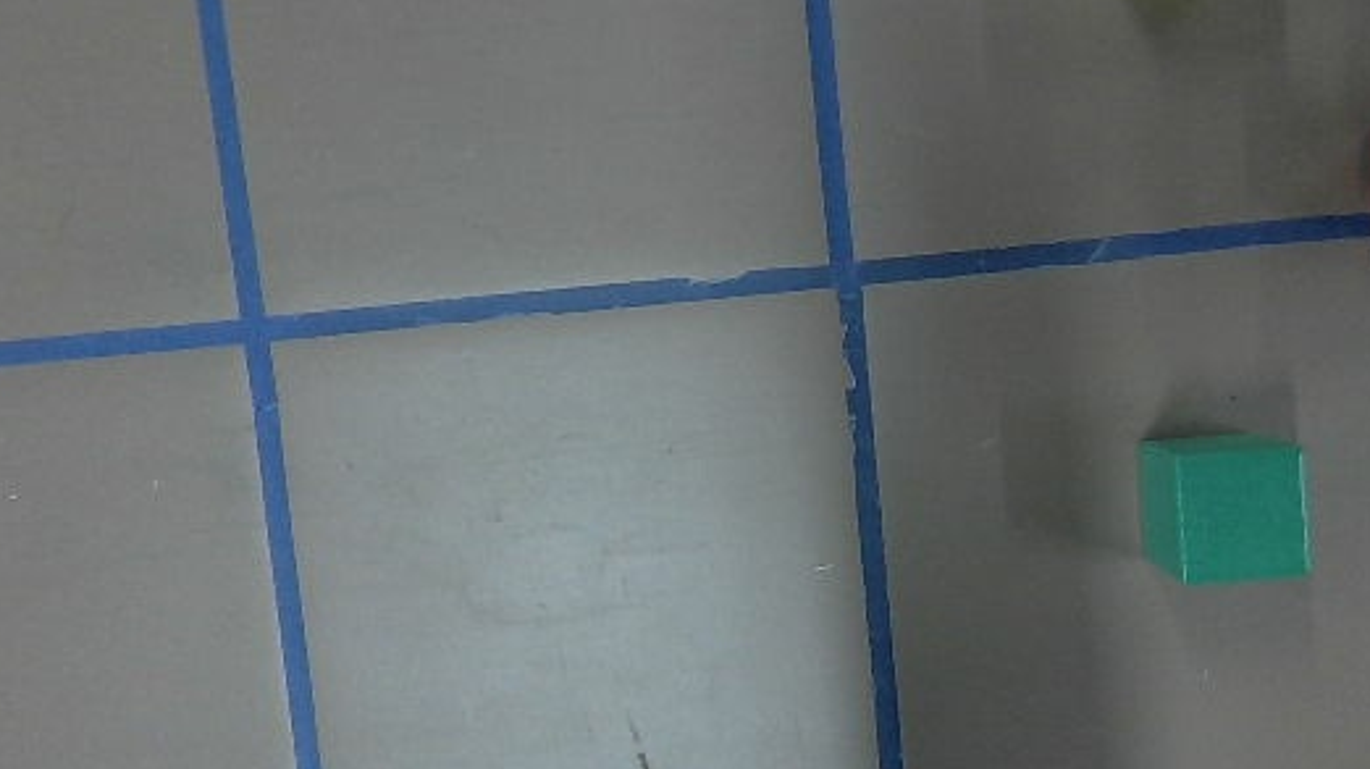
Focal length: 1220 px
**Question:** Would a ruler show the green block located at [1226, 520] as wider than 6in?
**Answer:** no

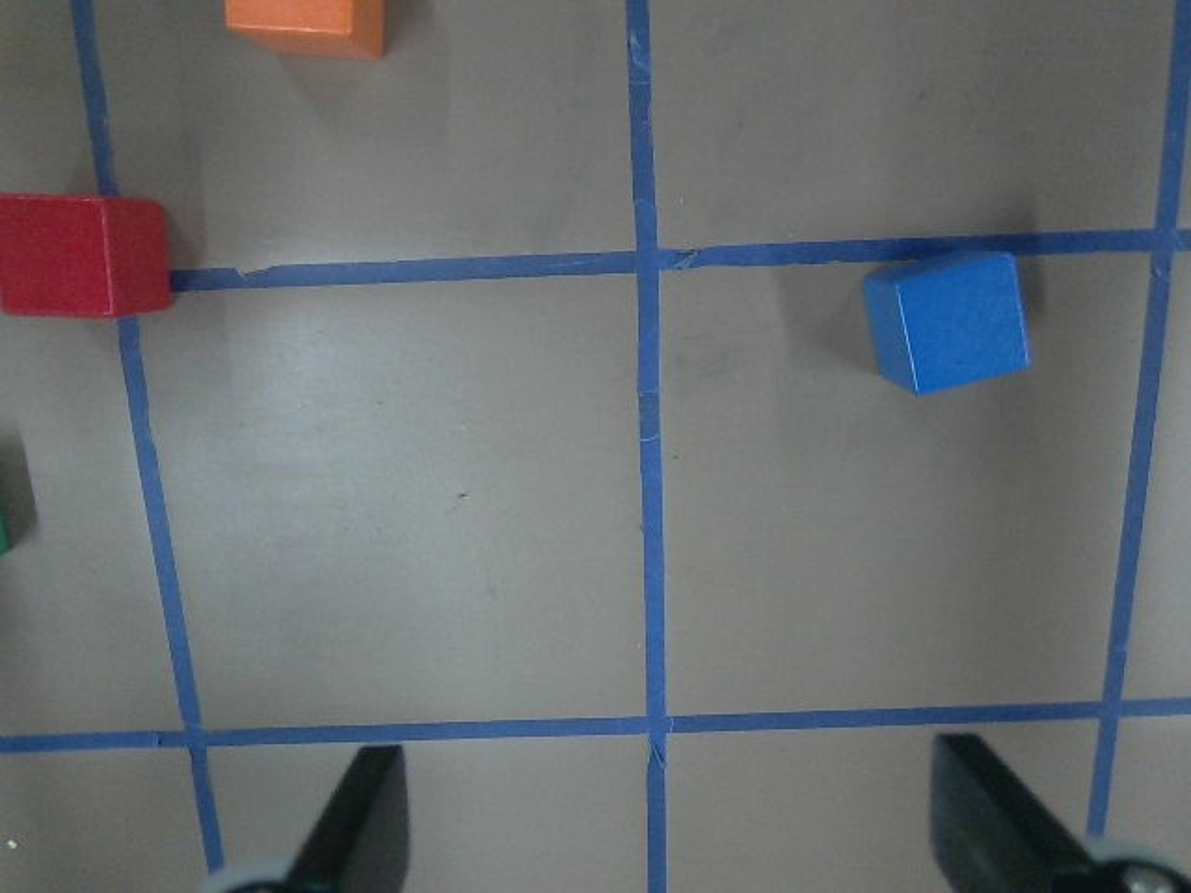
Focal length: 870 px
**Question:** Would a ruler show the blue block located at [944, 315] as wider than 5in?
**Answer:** no

